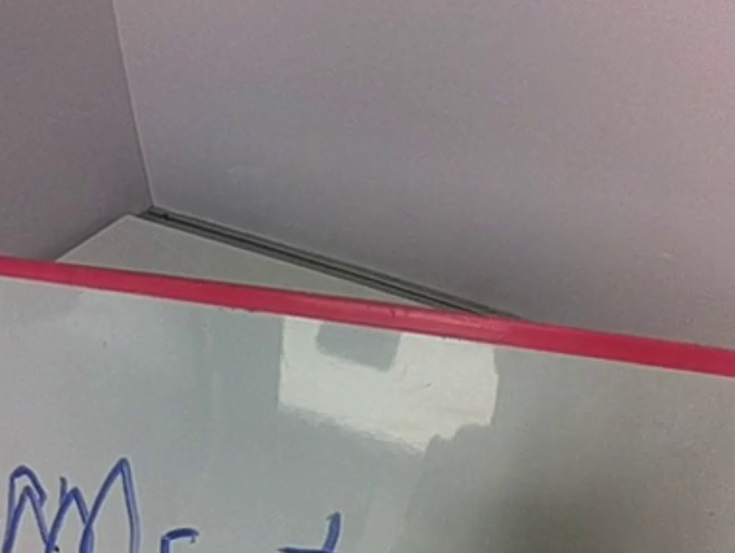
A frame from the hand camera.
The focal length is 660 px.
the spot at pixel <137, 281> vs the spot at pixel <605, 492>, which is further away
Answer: the spot at pixel <137, 281>
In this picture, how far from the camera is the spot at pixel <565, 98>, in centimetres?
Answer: roughly 48.1 centimeters
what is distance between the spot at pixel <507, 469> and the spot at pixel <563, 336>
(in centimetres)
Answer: roughly 3.2 centimeters
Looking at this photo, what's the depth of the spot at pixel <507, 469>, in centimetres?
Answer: roughly 14.2 centimeters
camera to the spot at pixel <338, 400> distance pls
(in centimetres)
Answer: roughly 15.2 centimeters
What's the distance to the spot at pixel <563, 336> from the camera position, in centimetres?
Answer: roughly 14.2 centimeters
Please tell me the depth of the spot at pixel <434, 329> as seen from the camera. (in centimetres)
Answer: roughly 14.9 centimeters
